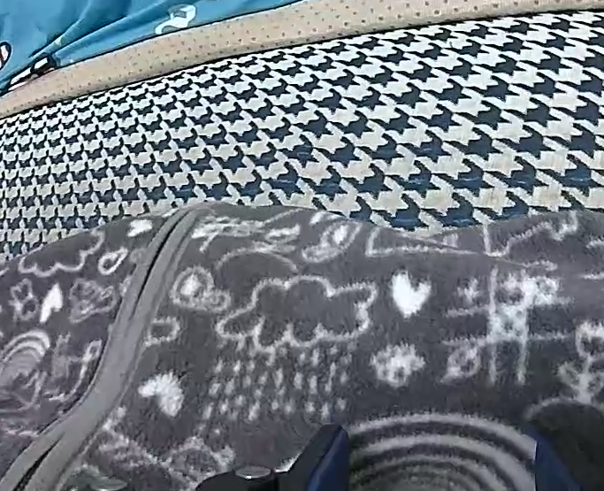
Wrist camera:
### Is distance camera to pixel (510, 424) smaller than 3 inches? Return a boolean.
False

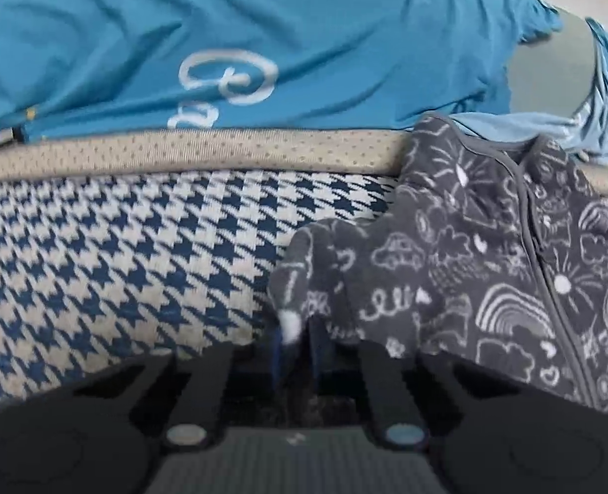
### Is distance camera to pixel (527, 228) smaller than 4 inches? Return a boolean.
False

